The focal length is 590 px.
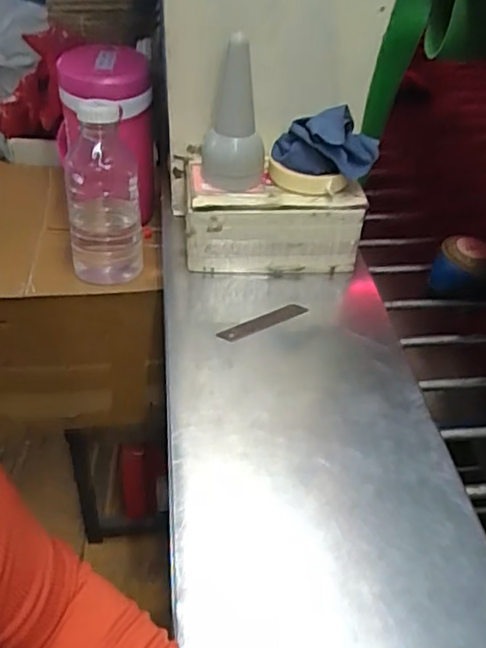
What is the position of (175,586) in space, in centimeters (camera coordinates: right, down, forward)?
(-4.7, 18.3, 41.6)

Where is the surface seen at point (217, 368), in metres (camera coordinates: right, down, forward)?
(-0.025, 0.043, 0.570)

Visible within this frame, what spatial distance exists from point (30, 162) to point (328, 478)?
0.760 metres

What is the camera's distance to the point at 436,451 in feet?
1.673

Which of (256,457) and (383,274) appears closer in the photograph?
(256,457)

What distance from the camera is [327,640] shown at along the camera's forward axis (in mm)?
392

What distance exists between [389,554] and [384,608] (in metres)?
0.039

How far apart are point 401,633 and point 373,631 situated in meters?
0.019

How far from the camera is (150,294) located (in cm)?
77.5

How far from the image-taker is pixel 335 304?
71.0 centimetres

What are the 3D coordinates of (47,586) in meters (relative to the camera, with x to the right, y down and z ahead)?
(-0.099, 0.133, 0.303)

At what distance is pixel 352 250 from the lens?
0.662 meters

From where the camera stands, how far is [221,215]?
24.47 inches

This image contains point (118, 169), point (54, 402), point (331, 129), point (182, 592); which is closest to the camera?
point (182, 592)

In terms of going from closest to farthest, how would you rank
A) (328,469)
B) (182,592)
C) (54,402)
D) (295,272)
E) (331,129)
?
(182,592) < (328,469) < (331,129) < (295,272) < (54,402)

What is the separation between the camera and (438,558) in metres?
0.435

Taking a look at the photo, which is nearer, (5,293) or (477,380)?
(477,380)

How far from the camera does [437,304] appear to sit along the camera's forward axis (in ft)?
2.375

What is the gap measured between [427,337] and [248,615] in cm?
40.0

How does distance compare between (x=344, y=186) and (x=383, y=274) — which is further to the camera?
(x=383, y=274)

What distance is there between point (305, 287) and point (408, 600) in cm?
36.6

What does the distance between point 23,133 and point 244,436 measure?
70.4cm

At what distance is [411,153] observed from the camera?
103.4cm
